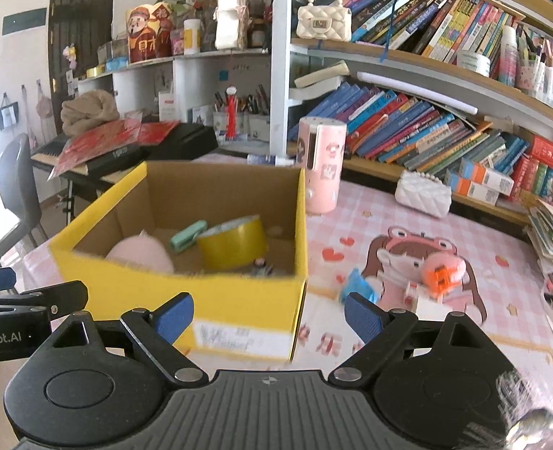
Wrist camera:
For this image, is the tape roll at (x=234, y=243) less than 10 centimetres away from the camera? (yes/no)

No

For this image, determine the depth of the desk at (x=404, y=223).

47.8 centimetres

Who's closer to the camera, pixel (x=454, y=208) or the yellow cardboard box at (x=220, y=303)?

The yellow cardboard box at (x=220, y=303)

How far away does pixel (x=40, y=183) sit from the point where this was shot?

177.1 centimetres

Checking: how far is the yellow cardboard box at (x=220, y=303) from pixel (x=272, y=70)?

56.4 centimetres

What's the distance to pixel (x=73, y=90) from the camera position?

140.3 centimetres

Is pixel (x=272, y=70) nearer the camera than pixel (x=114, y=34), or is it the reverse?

Pixel (x=272, y=70)

